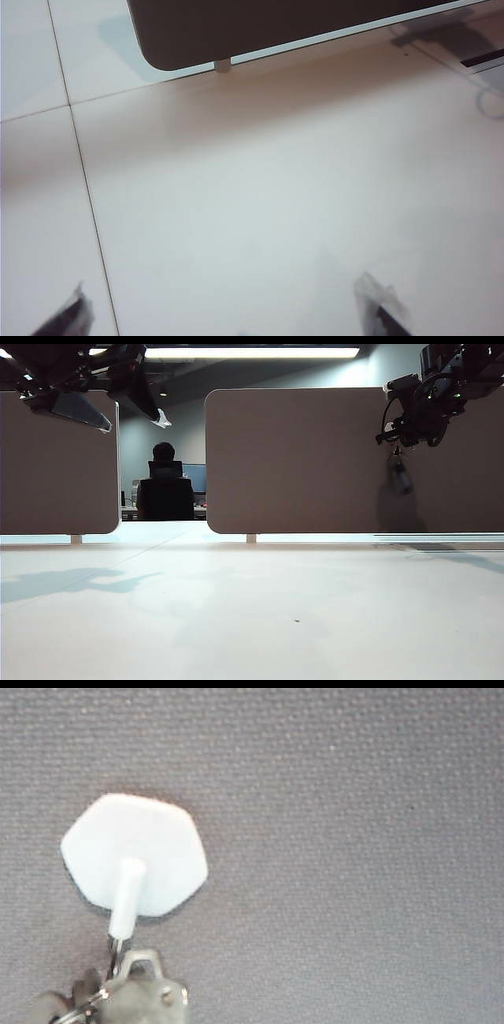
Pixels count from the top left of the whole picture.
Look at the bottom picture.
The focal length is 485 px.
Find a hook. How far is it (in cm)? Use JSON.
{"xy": [134, 855], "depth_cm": 11.2}
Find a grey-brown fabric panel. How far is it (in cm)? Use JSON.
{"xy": [354, 788], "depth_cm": 10.4}
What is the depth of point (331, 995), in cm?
13.7
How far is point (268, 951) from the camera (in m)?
0.13
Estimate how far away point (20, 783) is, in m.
0.10
